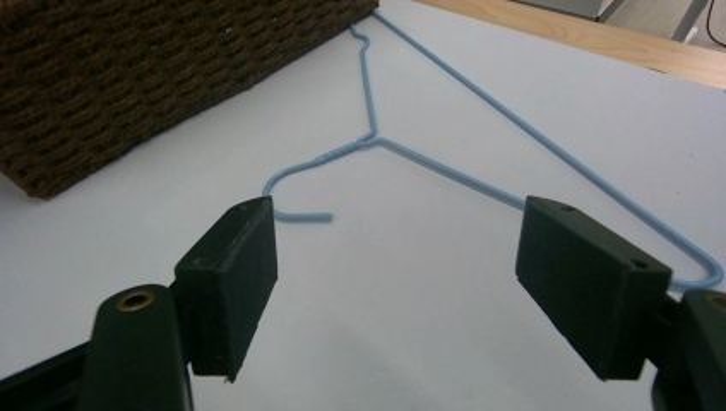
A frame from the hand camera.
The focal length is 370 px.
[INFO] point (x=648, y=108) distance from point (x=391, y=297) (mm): 250
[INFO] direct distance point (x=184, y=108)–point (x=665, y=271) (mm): 339
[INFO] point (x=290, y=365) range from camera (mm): 191
